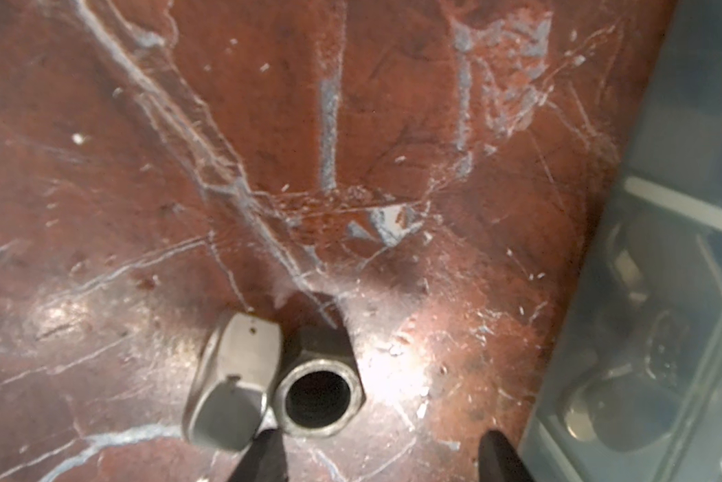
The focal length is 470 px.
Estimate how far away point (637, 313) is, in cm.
10.1
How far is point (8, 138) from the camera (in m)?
0.086
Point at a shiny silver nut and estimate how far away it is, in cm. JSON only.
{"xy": [319, 381], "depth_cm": 10.9}
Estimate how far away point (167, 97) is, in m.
0.090
